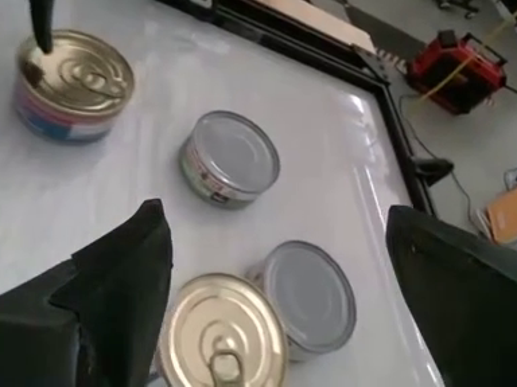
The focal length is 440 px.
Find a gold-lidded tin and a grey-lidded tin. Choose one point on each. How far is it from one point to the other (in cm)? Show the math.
Gold-lidded tin: at (74, 82), depth ≈ 31.9 cm
Grey-lidded tin: at (230, 159), depth ≈ 36.7 cm
Offset across the image ≈ 12.7 cm
Depth offset = 36.7 - 31.9 = 4.8 cm
Total distance = √(offset across the image² + depth offset²) = √(12.7² + 4.8²) = 13.6 cm
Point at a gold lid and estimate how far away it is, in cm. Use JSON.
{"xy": [221, 348], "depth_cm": 25.5}
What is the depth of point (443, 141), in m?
2.595
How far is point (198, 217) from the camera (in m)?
0.357
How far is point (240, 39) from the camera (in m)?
0.546
